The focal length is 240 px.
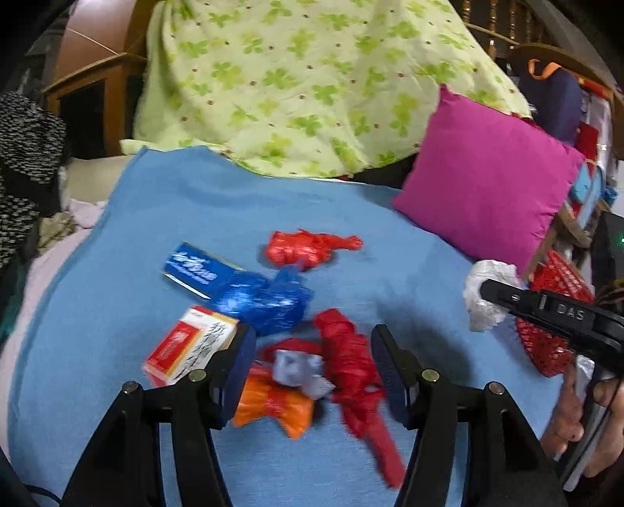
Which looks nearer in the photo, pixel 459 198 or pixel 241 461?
pixel 241 461

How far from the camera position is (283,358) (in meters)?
0.173

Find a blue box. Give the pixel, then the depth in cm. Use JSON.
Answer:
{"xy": [195, 269], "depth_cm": 25.3}

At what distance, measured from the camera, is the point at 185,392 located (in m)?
0.065

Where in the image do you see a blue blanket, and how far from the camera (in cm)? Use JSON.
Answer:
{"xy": [389, 281], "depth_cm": 33.6}

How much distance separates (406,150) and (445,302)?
607 mm

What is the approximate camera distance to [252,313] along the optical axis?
20.3 centimetres

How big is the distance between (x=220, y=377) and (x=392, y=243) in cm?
40.6

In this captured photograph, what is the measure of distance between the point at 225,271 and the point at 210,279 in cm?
2.0

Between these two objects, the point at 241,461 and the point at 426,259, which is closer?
the point at 241,461

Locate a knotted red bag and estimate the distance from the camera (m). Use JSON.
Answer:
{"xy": [308, 248], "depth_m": 0.305}

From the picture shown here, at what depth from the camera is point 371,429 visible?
0.562 feet

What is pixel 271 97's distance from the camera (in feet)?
2.353

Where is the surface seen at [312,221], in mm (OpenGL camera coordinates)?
(2, 88, -445)

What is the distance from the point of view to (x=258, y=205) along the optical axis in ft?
1.537

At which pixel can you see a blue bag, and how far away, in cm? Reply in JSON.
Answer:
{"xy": [265, 300], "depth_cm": 20.5}

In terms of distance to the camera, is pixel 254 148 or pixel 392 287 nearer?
pixel 392 287

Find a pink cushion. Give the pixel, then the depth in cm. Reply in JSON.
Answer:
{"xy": [487, 183], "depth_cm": 36.7}

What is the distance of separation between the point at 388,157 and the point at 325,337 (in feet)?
2.591

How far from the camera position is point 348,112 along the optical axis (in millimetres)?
790

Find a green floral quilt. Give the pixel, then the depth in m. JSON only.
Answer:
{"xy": [304, 78], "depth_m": 0.714}

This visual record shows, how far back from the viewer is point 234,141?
0.671m

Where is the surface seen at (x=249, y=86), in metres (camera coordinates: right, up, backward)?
(-0.227, 0.668, -0.672)
